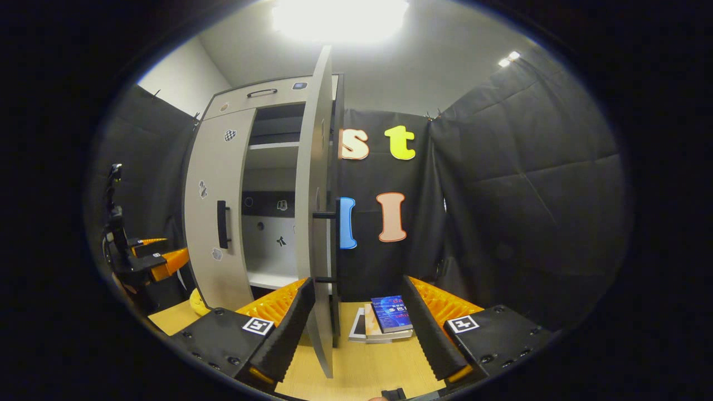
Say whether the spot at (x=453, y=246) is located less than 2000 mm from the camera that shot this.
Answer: yep
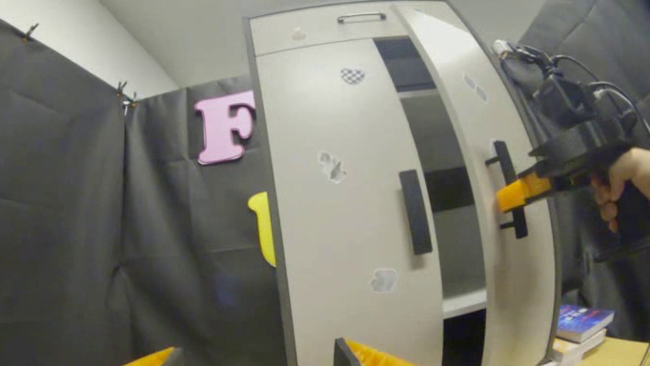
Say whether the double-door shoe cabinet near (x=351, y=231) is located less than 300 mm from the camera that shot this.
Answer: nope
